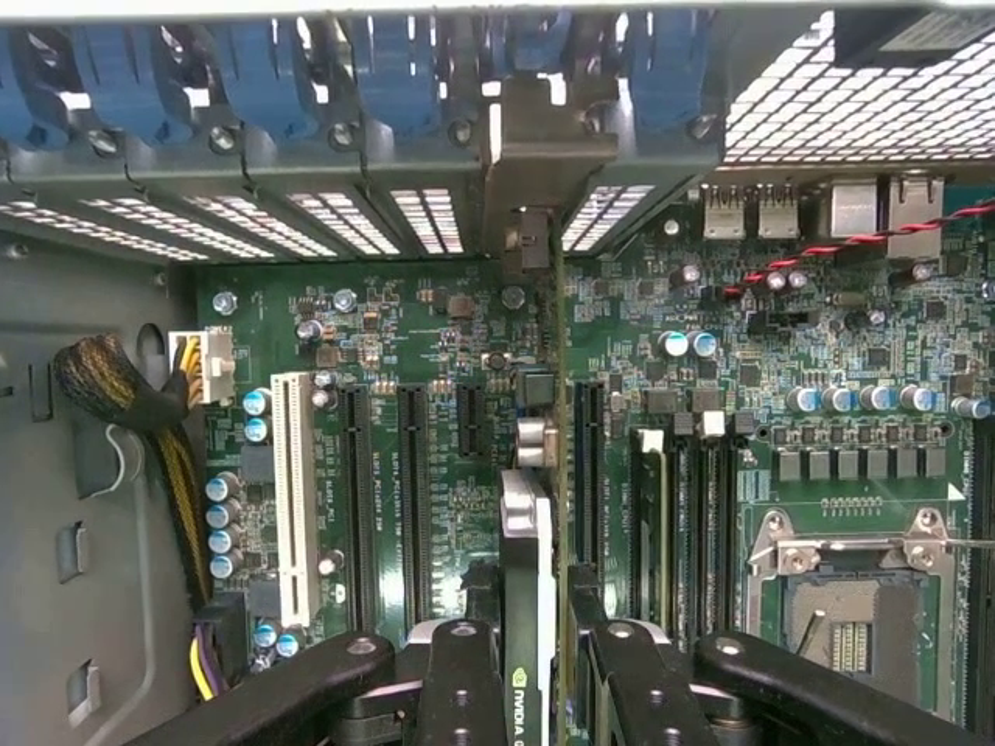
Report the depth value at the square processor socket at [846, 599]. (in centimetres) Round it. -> About 22 cm
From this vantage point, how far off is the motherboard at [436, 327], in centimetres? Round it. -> About 21 cm
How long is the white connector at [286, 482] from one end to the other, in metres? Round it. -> About 0.09 m
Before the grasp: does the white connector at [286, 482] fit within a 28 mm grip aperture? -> Yes
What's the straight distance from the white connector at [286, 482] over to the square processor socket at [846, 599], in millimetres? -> About 202 mm
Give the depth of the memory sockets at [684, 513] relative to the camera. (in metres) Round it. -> About 0.22 m
